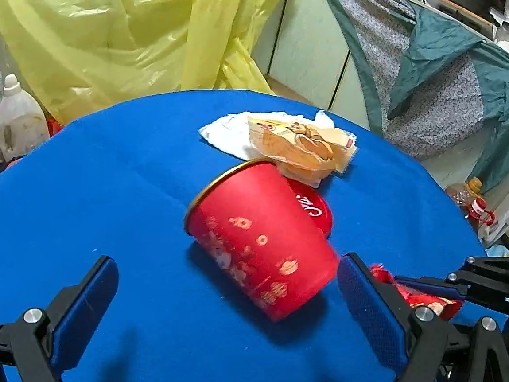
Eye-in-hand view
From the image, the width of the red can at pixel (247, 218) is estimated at 5.4 cm.
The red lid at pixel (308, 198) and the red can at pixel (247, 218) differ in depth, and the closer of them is the red can.
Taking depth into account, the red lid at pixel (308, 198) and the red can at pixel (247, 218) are 10.7 cm apart.
